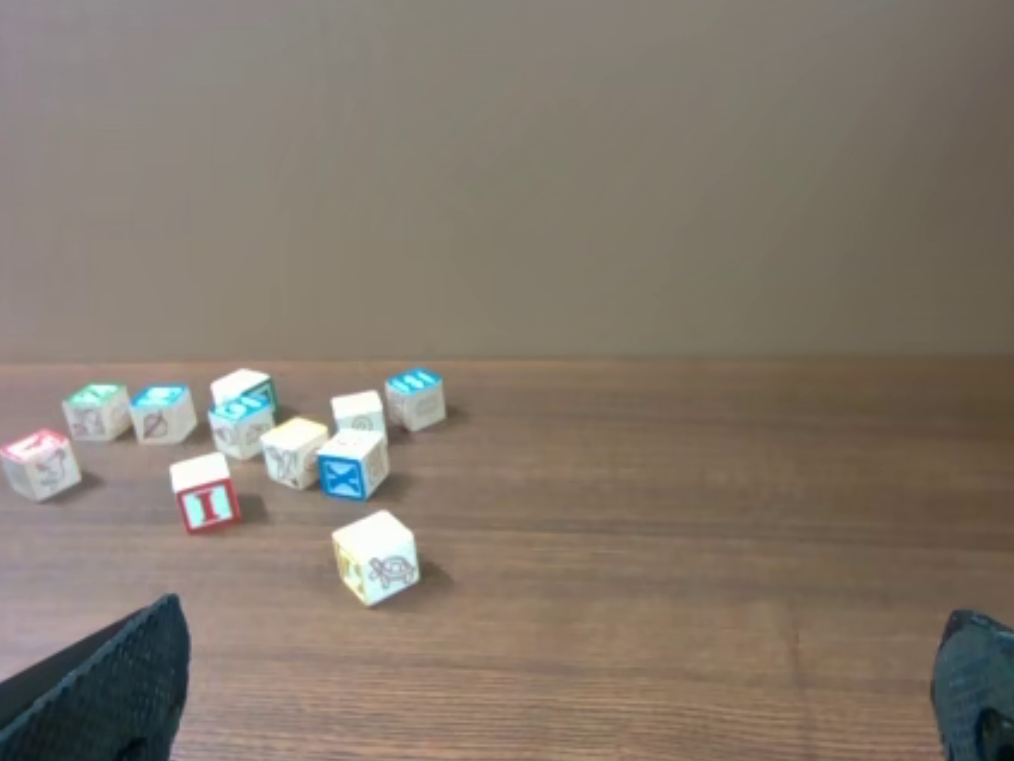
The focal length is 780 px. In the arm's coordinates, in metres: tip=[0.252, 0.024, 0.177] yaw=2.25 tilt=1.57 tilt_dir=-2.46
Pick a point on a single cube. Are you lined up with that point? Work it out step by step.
Single cube: pixel (371, 561)
Spot straight below the gripper: below the image
Error right in the image: about -0.098 m
Error up in the image: about 0.224 m
Image right, in the arm's axes = (cos(yaw), sin(yaw)) = (cos(2.25), sin(2.25)) = (-0.628, 0.778)
Image up, in the arm's axes = (-sin(yaw), cos(yaw)) = (-0.778, -0.628)
Move = error right * image right + error up * image up = -0.098 * (-0.628, 0.778) + 0.224 * (-0.778, -0.628) = (-0.113, -0.217) m
Target = tip + move = (0.252, 0.024) + (-0.113, -0.217) = (0.139, -0.193) m
Length of the move = sqrt((-0.113)^2 + (-0.217)^2) = 0.245 m
Lined up (within 0.02 m)? 0.245 >= 0.02, so no
